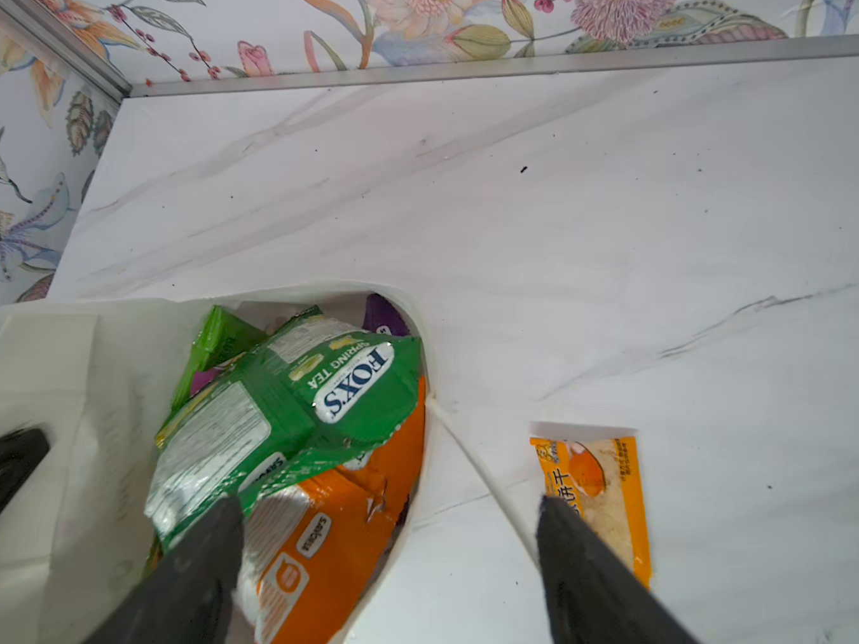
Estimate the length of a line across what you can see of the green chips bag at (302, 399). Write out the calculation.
Actual size ≈ 13.2 cm
Edge pixels: (152, 479), (418, 338)
Size in the image = √((418 − 152)² + (479 − 338)²) = 301 px
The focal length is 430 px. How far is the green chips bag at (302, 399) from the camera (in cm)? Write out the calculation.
Depth = focal length × actual size / size in the image = 430 × 13.2 / 301 = 18.9 cm
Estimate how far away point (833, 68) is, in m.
0.374
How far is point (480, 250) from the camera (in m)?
0.423
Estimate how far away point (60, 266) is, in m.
0.604
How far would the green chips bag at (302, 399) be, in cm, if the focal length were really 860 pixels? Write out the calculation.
Depth = focal length × actual size / size in the image = 860 × 13.2 / 301 = 37.7 cm
